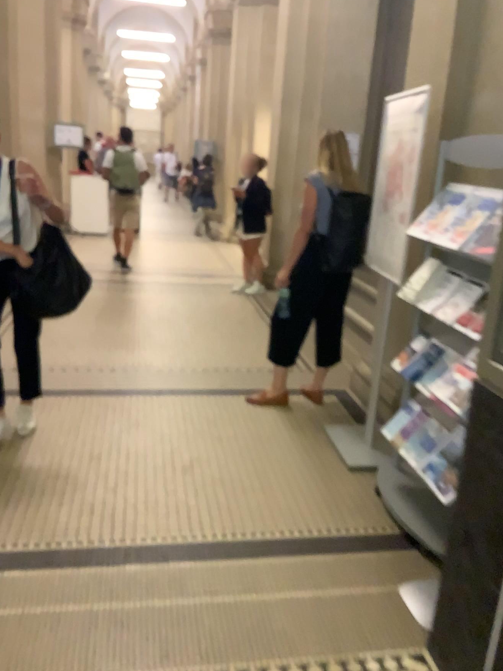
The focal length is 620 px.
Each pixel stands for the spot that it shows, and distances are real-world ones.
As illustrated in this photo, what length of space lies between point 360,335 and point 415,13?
2.17 m

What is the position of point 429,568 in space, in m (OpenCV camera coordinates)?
(0.68, 0.88, 2.37)

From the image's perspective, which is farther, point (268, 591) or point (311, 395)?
point (311, 395)

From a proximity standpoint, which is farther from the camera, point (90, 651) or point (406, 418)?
point (406, 418)

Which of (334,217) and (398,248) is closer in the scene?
(398,248)

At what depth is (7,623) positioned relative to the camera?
1971 millimetres

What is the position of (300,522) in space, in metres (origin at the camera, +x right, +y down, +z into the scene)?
(0.21, 0.79, 2.63)

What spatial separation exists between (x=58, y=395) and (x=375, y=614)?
92.8 inches

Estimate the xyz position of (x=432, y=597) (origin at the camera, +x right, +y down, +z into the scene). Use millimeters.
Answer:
(630, 910, 2180)

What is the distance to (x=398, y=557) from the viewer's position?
2.45 m

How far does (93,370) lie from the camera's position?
426 cm

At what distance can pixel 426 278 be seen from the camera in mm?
2612

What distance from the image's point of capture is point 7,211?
2911 millimetres

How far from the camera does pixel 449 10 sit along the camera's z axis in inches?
124

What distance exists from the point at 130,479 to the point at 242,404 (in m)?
1.13

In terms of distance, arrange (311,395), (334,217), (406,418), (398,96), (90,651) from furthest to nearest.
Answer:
1. (311,395)
2. (334,217)
3. (398,96)
4. (406,418)
5. (90,651)

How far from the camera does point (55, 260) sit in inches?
116

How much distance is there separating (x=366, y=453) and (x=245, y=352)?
6.02 ft

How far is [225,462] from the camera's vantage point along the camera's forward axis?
3109 millimetres

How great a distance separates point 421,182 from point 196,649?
2148 mm

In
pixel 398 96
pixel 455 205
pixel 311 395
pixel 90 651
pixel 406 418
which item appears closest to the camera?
pixel 90 651

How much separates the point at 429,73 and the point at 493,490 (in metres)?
2.54

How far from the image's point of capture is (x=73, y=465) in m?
2.96
